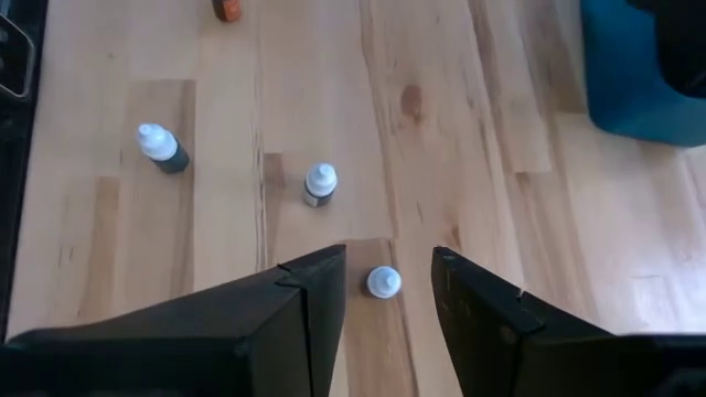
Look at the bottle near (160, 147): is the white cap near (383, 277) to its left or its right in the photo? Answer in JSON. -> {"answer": "right"}
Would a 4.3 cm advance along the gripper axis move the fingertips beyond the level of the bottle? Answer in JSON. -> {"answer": false}
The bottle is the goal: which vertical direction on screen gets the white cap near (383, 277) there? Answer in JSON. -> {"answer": "up"}
